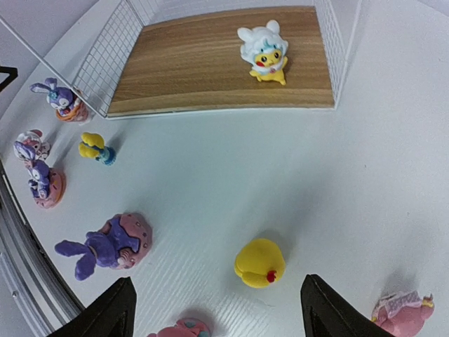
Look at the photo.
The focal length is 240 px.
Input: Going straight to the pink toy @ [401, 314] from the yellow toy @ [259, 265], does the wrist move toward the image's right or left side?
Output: right
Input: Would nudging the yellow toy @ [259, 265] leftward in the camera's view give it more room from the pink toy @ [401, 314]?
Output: yes
